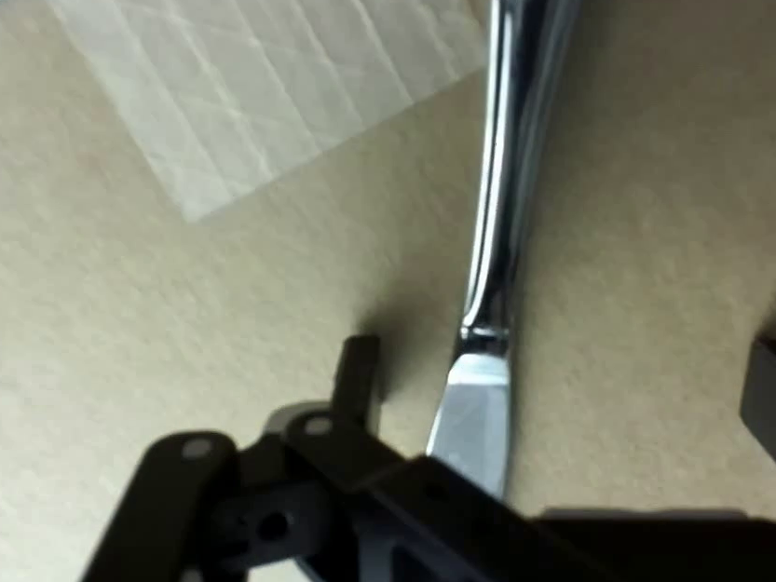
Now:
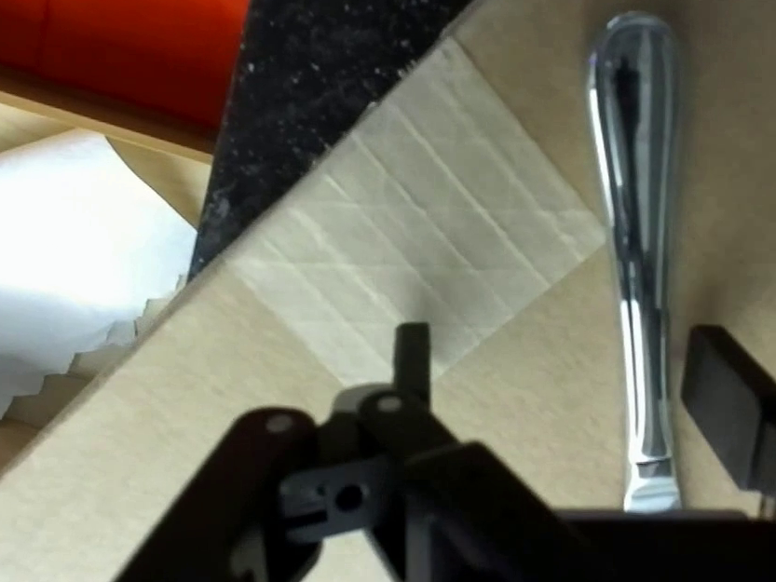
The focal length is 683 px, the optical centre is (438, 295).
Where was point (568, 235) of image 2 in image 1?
[446, 45]
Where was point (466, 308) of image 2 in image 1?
[311, 107]
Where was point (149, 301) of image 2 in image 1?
hidden
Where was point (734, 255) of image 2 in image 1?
[629, 117]
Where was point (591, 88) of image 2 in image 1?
out of view
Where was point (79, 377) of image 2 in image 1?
out of view
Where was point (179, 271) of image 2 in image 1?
hidden
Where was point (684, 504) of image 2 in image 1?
[516, 401]
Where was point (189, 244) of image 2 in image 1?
hidden
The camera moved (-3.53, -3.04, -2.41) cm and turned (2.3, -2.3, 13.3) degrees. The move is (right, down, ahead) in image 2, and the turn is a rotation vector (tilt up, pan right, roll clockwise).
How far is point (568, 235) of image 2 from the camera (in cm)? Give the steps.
Same point in image 1: (446, 45)
Lens distortion: small
With the camera's turn undone = (446, 45) rotated by (-2.3, 2.3, -13.3) degrees = (419, 77)
Parallax in y = 77 − 235 = -158 px
Pixels from centre = 77 − 295 = -218 px
Depth = (focal length × move down − pixels from centre × move ahead) / parallax = (683 × (-3.04) − (-218) × (-2.41)) / (-158) = (-2076.32 − 525.38) / (-158) = -2601.7 / (-158) = 16.5 cm
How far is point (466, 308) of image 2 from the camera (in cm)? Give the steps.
Same point in image 1: (311, 107)
Lens distortion: small
With the camera's turn undone = (311, 107) rotated by (-2.3, 2.3, -13.3) degrees = (304, 168)
Parallax in x = 304 − 466 = -162 px
Pixels from centre = 304 − 438 = -134 px
Depth = (focal length × move right − pixels from centre × move ahead) / parallax = (683 × (-3.53) − (-134) × (-2.41)) / (-162) = (-2410.99 − 322.94) / (-162) = -2733.93 / (-162) = 16.9 cm
